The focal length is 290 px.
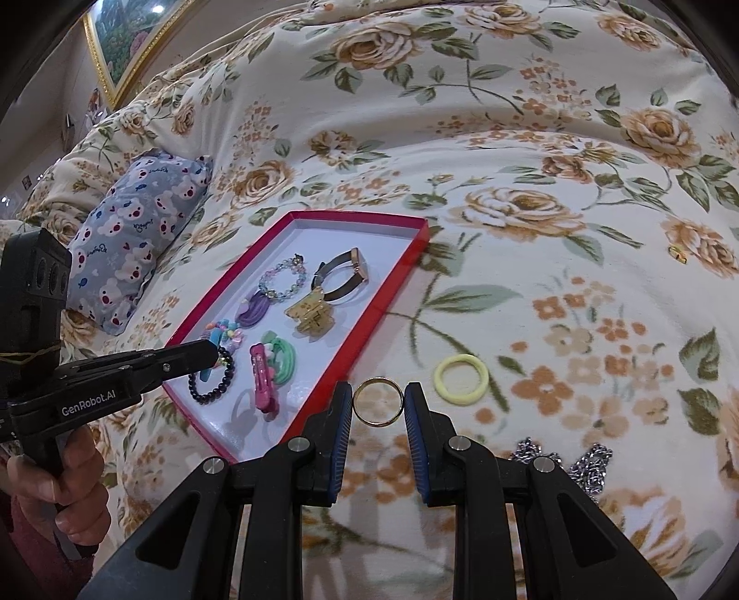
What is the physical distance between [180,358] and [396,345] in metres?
0.156

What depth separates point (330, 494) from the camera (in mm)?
65

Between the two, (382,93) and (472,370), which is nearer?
(472,370)

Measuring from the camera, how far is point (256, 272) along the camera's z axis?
1.146 ft

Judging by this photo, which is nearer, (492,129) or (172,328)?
(172,328)

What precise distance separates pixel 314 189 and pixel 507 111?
1.284ft

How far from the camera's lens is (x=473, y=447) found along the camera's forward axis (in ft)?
0.247

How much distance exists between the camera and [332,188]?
0.466 meters

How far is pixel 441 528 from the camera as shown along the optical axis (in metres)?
0.117

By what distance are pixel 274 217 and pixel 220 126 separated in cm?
39.5

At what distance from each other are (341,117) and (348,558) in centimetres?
63.6

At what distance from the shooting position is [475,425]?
0.521ft

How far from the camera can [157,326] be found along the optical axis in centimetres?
39.3

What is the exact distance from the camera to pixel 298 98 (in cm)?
45.2

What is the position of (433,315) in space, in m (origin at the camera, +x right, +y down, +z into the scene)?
(0.048, 0.000, 0.232)

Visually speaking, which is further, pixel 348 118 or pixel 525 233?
pixel 348 118

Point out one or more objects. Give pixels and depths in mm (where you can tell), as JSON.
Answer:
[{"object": "silver chain", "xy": [582, 466]}, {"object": "yellow hair tie", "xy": [462, 373]}, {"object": "floral bedspread", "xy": [531, 139], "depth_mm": 364}, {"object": "thin gold ring", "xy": [378, 400]}, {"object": "blue pillow", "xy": [134, 231]}]

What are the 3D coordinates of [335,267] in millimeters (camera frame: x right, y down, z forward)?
(-43, -53, 306)
